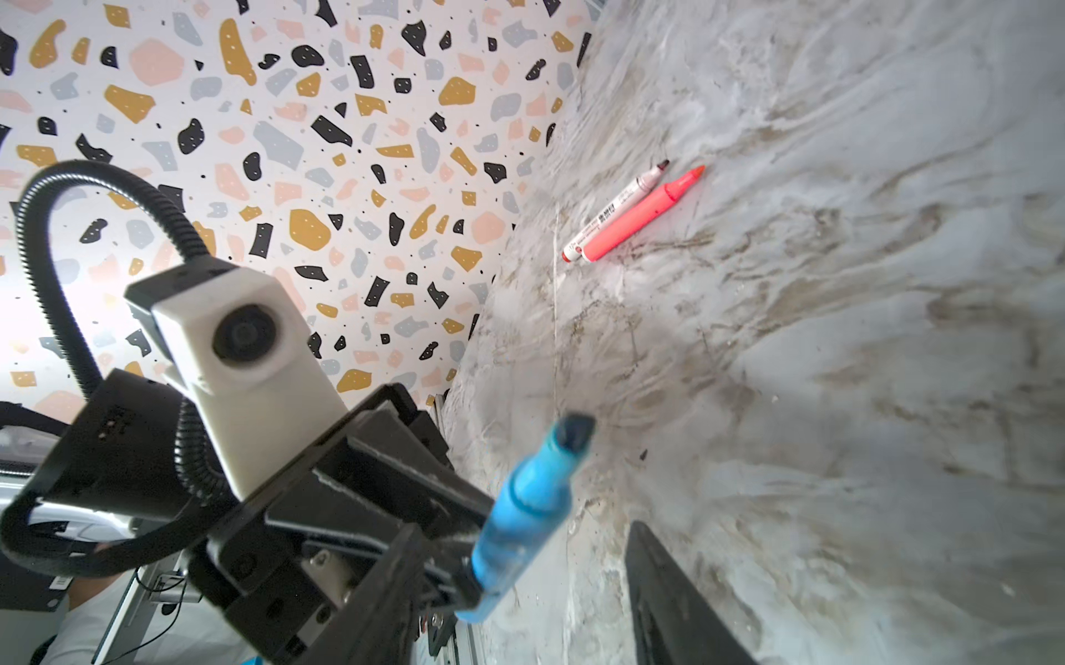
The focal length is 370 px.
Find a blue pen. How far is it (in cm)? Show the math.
Position in the image: (534, 502)
Edge pixels: (499, 497), (549, 536)
Apparent size = √((549 − 499)² + (536 − 497)²) = 63 px
True size ≈ 1.3 cm
Distance from the camera = focal length × true size / apparent size = 370 × 1.3 / 63 = 7.6 cm
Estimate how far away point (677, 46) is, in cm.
33.6
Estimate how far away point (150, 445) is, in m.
0.17
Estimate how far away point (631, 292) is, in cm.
27.7
